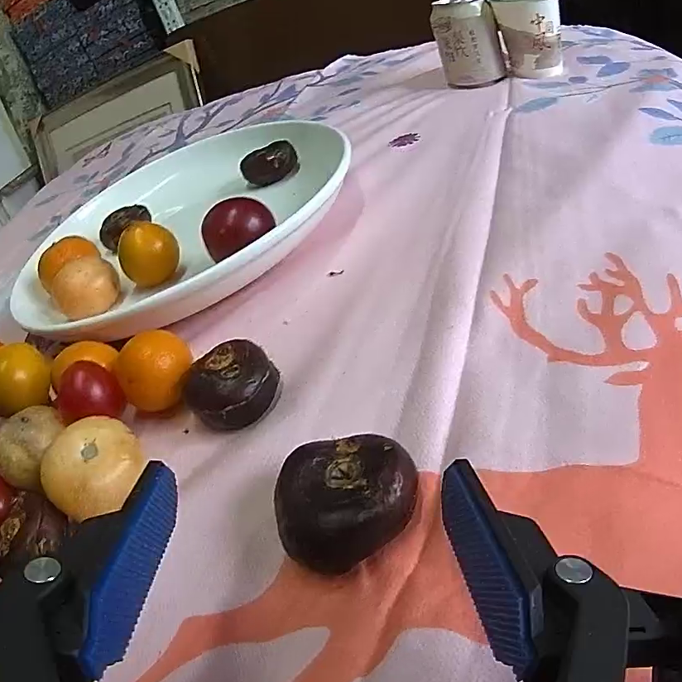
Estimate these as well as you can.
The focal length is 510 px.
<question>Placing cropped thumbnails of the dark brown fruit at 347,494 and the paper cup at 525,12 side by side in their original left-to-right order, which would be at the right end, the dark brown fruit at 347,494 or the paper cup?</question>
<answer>the paper cup</answer>
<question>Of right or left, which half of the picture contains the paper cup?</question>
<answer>right</answer>
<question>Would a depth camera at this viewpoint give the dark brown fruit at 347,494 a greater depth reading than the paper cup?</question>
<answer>no</answer>
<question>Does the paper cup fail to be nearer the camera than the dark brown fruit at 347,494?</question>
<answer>yes</answer>
